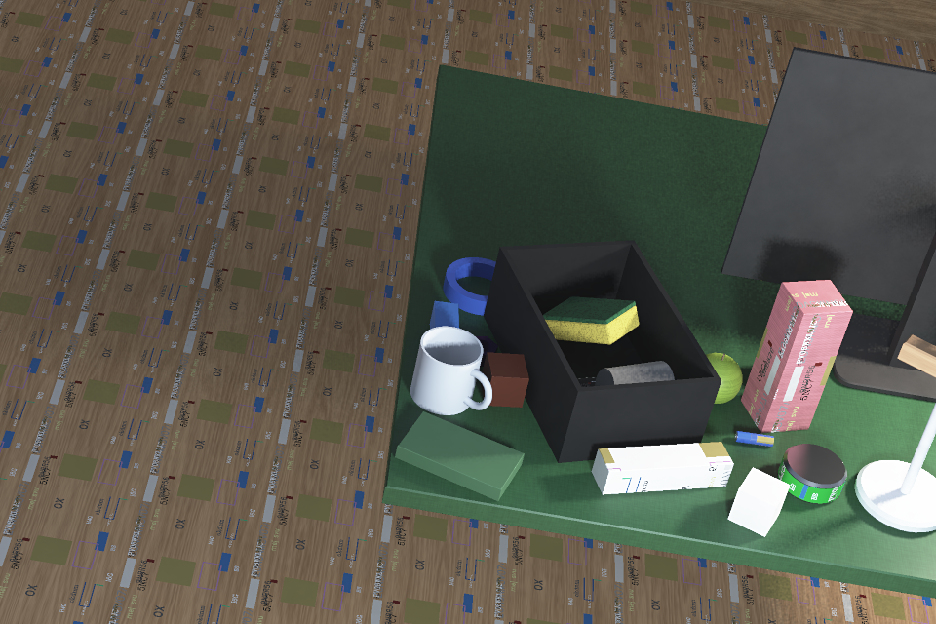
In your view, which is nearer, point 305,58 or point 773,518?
point 773,518

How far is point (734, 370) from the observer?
8.732 feet

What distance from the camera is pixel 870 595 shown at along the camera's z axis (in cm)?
357.5

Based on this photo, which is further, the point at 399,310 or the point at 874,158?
the point at 399,310

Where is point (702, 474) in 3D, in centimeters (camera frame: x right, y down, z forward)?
(29.8, 20.6, 253.3)

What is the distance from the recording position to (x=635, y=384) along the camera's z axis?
2.50m

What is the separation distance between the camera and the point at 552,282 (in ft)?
9.00

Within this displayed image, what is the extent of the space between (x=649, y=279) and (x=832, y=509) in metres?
0.40

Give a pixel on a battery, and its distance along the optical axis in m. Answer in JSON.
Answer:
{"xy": [754, 439], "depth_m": 2.630}

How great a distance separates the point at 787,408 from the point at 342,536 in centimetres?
106.0

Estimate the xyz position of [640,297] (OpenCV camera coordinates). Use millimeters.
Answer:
(235, -19, 2728)

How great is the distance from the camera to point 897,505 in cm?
256.6

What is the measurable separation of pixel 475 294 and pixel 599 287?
0.17 m

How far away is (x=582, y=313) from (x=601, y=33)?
2.50 metres

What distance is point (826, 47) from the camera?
5207mm

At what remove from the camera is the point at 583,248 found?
272.1cm

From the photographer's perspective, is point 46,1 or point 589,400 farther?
point 46,1

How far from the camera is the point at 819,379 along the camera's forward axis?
262.8 centimetres
